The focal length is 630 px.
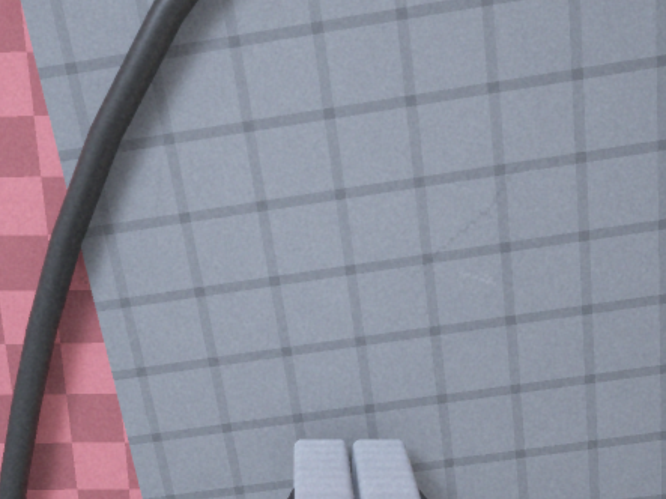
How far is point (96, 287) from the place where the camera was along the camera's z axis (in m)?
0.118

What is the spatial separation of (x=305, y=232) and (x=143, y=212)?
3.0 cm

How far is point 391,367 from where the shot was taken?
4.92 inches

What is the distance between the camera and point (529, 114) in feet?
0.378

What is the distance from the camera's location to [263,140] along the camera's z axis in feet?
0.373

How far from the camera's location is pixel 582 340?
126mm

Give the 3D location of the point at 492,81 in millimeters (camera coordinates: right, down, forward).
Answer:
(28, -29, 114)

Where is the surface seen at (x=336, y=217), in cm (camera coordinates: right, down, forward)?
(0.0, -0.6, 11.8)

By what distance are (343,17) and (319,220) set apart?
3.6cm

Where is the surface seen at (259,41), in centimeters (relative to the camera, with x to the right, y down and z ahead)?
(-1.3, -3.6, 11.0)

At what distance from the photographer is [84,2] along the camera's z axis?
4.21 inches

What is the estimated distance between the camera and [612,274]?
12.3cm

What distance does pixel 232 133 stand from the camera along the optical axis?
0.113 m

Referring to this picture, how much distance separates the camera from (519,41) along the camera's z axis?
0.368 ft
